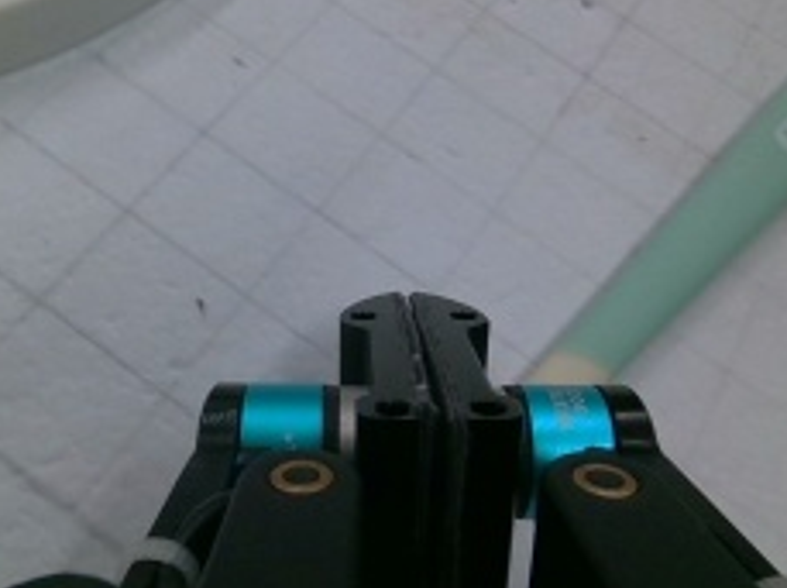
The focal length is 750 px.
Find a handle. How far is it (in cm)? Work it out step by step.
Position in the image: (719, 204)
Edge pixels: (688, 185), (748, 242)
Size in pixels = sqrt((748 - 688)^2 + (242 - 185)^2) = 83 px
True size: about 1.5 cm
Distance = focal length * true size / size in pixels = 750 * 1.5 / 83 = 13.6 cm
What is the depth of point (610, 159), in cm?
13.9
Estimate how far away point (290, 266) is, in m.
0.12
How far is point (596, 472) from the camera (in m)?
0.07
